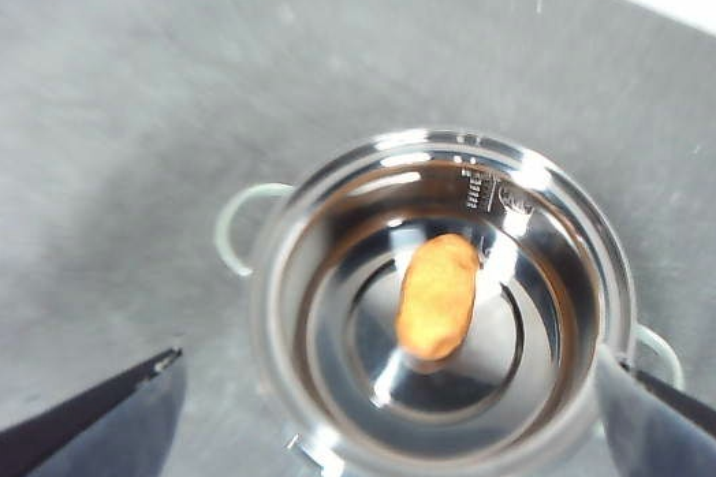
The pot at (271,331) is on the left or the right of the end effector?

left

Which way should the end effector shift to line up with the orange-brown potato at (439,295), left or right?

right

if the hand moves 8 in straight ahead, does it still fall short of the orange-brown potato at (439,295)
(yes/no)

yes

